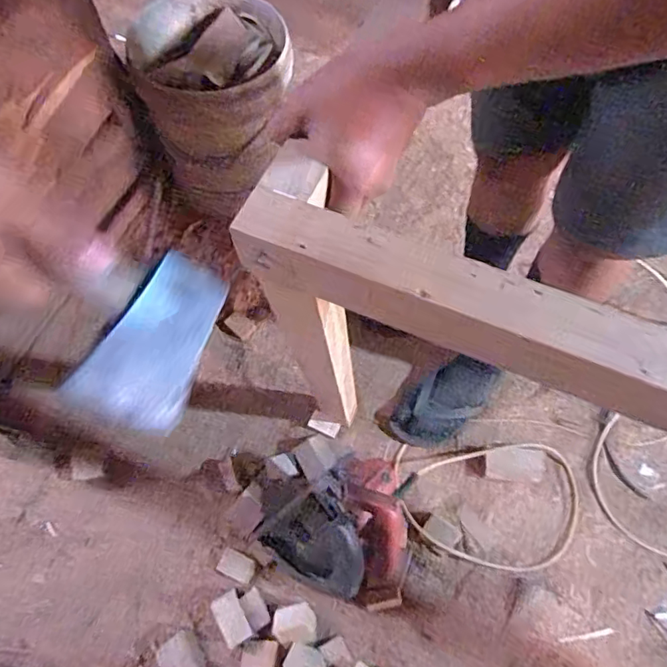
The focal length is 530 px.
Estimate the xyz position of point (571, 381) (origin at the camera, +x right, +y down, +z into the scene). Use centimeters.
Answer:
(46.0, 9.3, 102.4)

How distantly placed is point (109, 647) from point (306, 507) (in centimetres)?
39.0

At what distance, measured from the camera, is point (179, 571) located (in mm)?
914

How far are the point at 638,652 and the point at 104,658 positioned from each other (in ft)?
2.725

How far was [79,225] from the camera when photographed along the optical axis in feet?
3.453

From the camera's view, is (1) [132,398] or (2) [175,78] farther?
(2) [175,78]

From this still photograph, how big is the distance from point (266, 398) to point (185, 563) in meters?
0.325

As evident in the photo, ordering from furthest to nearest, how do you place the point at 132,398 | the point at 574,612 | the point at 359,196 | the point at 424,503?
the point at 424,503 → the point at 574,612 → the point at 359,196 → the point at 132,398

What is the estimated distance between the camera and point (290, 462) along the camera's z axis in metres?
0.967

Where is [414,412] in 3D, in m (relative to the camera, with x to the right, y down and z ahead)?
(0.156, 0.153, 1.016)

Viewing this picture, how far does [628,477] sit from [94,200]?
113.6 centimetres

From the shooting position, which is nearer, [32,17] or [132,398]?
[132,398]

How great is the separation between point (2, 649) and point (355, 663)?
1.867ft

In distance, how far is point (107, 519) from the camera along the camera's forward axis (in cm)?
96.8

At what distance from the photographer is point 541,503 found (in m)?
0.915

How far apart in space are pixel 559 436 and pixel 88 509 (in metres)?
0.881

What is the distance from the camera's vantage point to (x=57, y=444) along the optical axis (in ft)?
3.315

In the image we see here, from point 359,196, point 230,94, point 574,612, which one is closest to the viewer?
point 359,196

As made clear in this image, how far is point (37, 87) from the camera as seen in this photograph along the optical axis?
2.805 feet

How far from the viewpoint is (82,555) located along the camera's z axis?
3.083 feet

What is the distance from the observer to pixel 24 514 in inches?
38.75

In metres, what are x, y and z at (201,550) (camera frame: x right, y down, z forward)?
(-0.230, 0.378, 0.922)

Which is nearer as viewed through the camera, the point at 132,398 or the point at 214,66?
the point at 132,398
